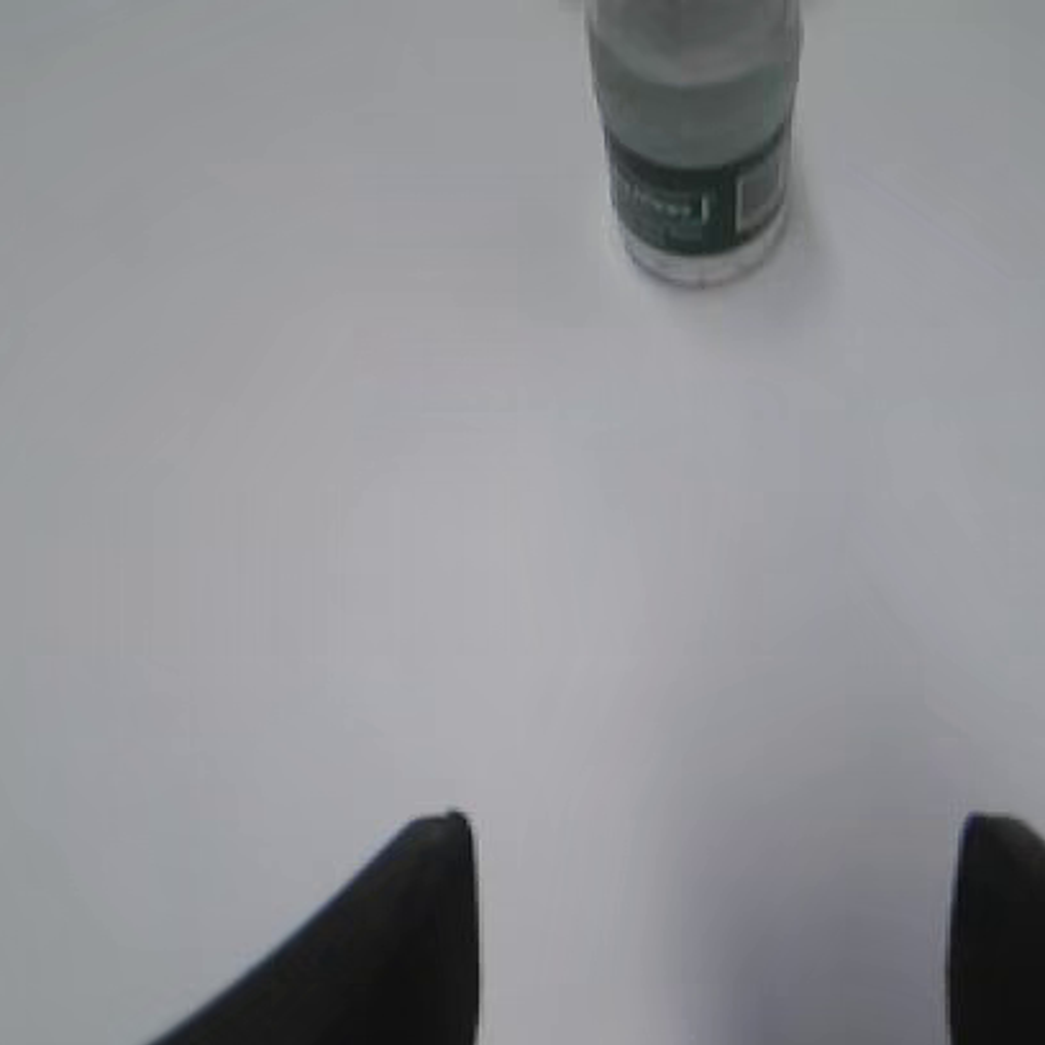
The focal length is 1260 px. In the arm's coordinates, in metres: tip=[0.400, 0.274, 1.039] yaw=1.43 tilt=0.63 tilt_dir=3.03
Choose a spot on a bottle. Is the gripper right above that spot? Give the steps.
Bottle: at (695, 75)
Where the gripper would land: (708, 910)
Offset right in the picture ≈ -0.005 m
Offset up in the picture ≈ 0.211 m
Picture right, in the arm's axes = (cos(yaw), sin(yaw)) = (cos(1.43), sin(1.43)) = (0.140, 0.990)
Picture up, in the arm's axes = (-sin(yaw), cos(yaw)) = (-0.990, 0.140)
Move = offset right · picture right + offset up · picture up = -0.005 · (0.140, 0.990) + 0.211 · (-0.990, 0.140) = (-0.210, 0.025) m
Goal = tip + move = (0.400, 0.274) + (-0.210, 0.025) = (0.190, 0.299) m
Distance to move = √((-0.210)² + 0.025²) = 0.211 m
Lined up (within 0.02 m)? 0.211 ≥ 0.02, so no
